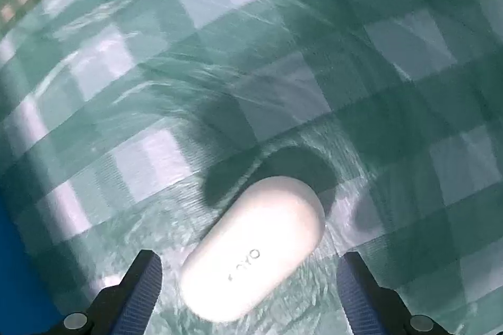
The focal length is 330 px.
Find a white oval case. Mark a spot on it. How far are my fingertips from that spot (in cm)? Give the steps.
Where the fingertips would meet: at (252, 265), depth: about 12.9 cm
White oval case: at (254, 248), depth: about 11.9 cm
Forward = object depth - fingertip depth = 11.9 - 12.9 = -1.0 cm
Right of the fingertips: about 0.1 cm
Down from the fingertips: about -0.9 cm
Straight-line distance = sqrt(forward^2 + right^2 + down^2) = sqrt((-1.0)^2 + 0.1^2 + (-0.9)^2) = 1.3 cm
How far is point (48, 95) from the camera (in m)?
0.154
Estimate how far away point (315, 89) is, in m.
0.131
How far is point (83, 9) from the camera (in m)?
0.141
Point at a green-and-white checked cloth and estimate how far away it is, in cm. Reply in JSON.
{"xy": [448, 71], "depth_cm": 11.8}
